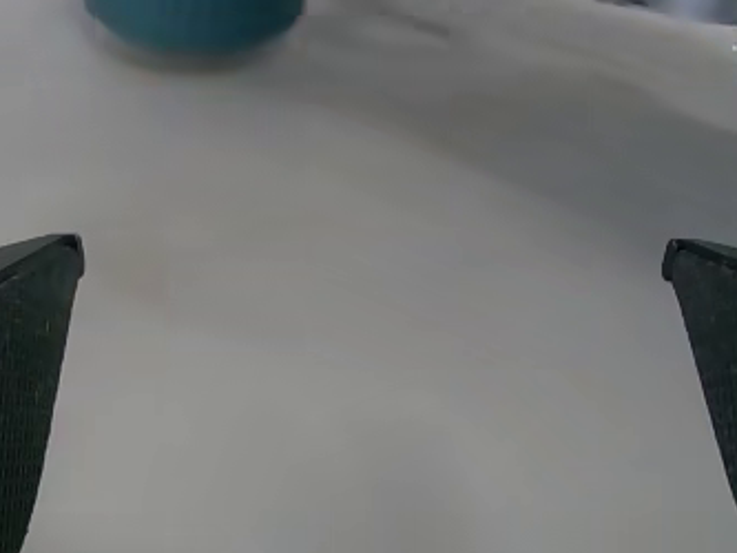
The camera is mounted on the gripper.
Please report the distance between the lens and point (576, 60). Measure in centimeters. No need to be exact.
Looks like 33 centimeters.

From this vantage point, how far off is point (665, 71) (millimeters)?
342 millimeters.

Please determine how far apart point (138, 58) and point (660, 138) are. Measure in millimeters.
roughly 179 millimeters

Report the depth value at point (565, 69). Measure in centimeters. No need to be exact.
About 33 centimeters from the camera.

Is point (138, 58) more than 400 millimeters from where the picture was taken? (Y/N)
N

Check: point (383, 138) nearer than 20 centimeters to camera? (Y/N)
N

